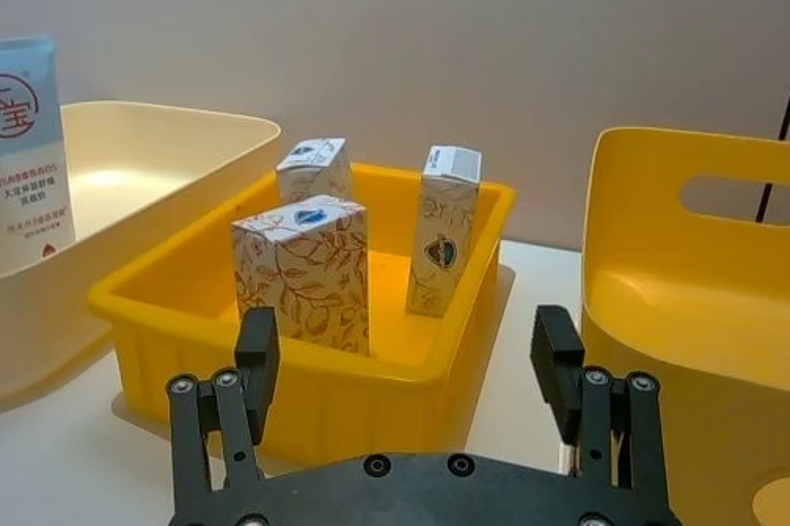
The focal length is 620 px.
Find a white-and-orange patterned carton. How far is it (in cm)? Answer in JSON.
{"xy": [300, 250], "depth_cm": 29.6}
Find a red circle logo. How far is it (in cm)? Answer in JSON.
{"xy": [5, 101], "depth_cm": 36.4}
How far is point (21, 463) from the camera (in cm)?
29.3
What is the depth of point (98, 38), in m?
0.62
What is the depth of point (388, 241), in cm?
49.3
